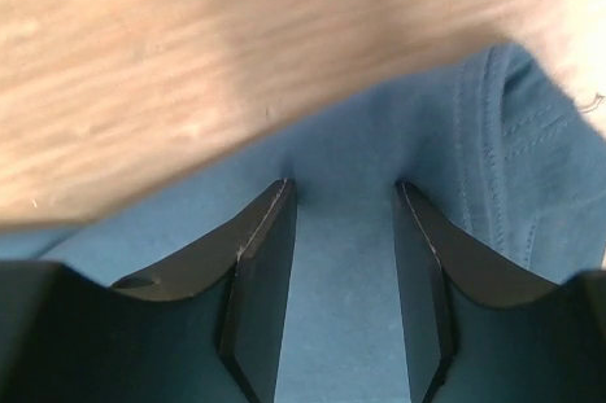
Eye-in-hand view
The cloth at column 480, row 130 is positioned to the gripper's right.
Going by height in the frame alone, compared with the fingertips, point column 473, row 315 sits lower.
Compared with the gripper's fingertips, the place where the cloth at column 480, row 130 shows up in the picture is higher.
